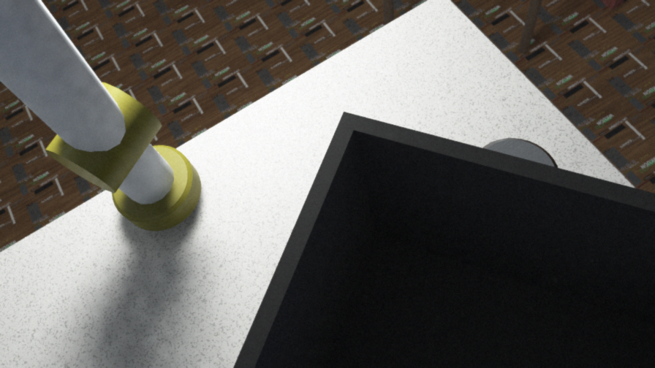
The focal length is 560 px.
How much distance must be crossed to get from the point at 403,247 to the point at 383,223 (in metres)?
0.049

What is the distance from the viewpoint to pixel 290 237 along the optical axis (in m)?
0.353

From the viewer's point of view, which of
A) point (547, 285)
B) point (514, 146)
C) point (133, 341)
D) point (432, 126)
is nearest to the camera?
point (514, 146)

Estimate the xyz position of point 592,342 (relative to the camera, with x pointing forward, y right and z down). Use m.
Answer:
(0.503, 0.237, 0.142)

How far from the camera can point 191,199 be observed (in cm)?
60.3

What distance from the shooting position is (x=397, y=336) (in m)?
0.530

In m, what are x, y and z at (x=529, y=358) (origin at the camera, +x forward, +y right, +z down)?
(0.506, 0.182, 0.157)

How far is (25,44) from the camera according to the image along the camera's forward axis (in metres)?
0.343

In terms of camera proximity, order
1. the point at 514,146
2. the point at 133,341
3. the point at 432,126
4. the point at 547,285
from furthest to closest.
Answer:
the point at 432,126 > the point at 133,341 > the point at 547,285 > the point at 514,146

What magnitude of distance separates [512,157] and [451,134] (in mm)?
261

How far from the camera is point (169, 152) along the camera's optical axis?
2.013 ft

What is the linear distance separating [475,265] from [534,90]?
0.214 meters

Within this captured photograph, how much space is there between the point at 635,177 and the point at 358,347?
1191 millimetres

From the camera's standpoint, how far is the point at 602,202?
34.0cm

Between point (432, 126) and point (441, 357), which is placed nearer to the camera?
point (441, 357)

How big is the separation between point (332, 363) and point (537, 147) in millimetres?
269

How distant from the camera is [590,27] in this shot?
163.6cm

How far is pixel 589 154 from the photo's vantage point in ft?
1.901

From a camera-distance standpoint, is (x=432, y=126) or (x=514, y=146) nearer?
(x=514, y=146)

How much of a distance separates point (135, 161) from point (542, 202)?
0.351 m

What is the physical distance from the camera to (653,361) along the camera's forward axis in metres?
0.490

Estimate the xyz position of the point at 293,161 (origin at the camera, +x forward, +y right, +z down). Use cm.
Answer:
(62.7, -3.8, -2.6)
